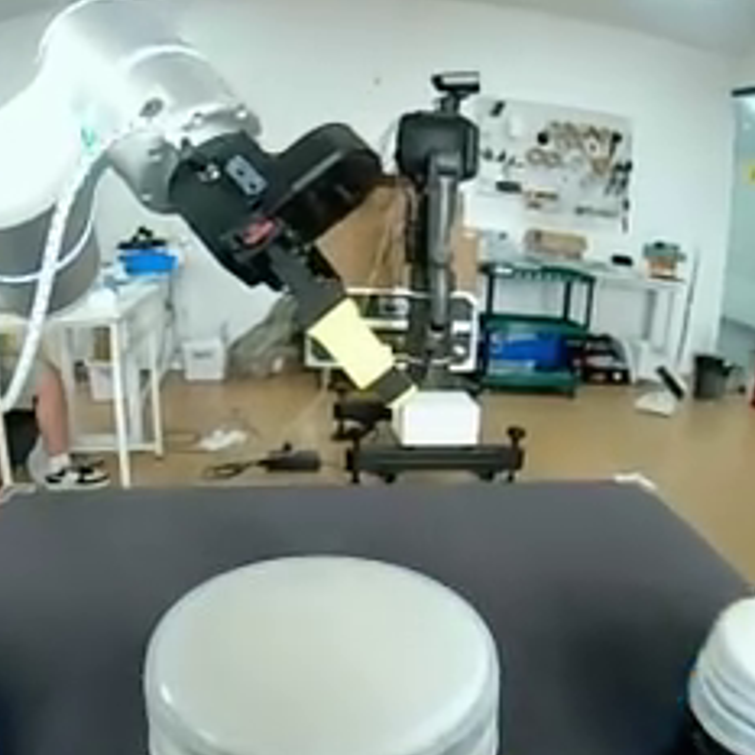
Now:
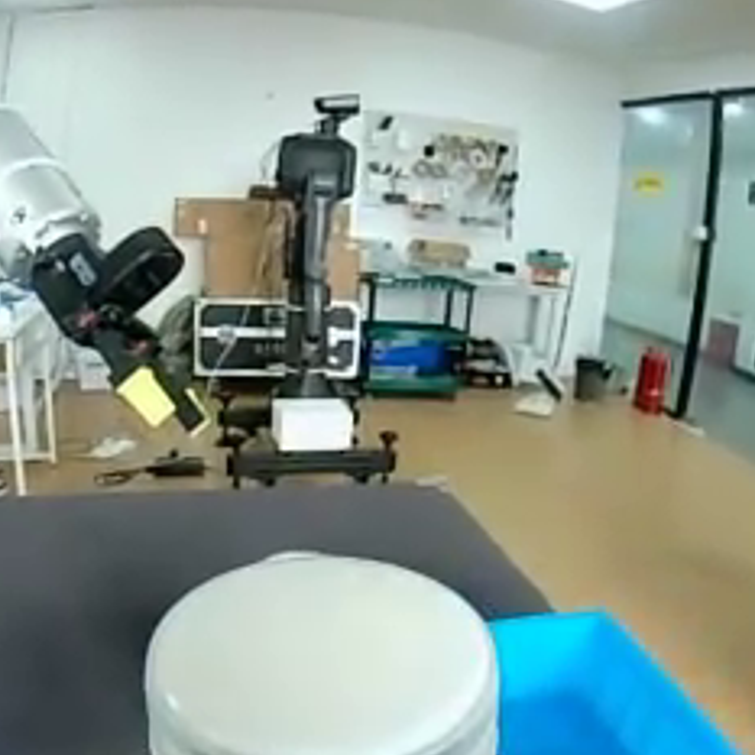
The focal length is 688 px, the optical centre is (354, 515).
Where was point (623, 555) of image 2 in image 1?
out of view
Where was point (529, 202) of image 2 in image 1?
[644, 192]
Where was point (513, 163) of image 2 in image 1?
[627, 152]
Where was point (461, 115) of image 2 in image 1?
[573, 102]
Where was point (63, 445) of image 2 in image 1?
[169, 436]
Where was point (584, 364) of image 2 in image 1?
[703, 361]
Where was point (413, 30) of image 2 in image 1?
[519, 15]
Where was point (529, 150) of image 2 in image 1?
[643, 139]
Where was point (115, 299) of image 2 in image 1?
[290, 216]
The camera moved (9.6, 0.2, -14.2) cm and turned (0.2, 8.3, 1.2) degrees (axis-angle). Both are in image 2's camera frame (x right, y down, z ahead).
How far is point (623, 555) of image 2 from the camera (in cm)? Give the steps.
Match in image 1: out of view, so can't triangulate
Depth by eye ≈ 248.7 cm
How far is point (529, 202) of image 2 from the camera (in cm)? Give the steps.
Match in image 1: (644, 192)
Lens distortion: too large to triangulate
Depth by eye ≈ 447.6 cm
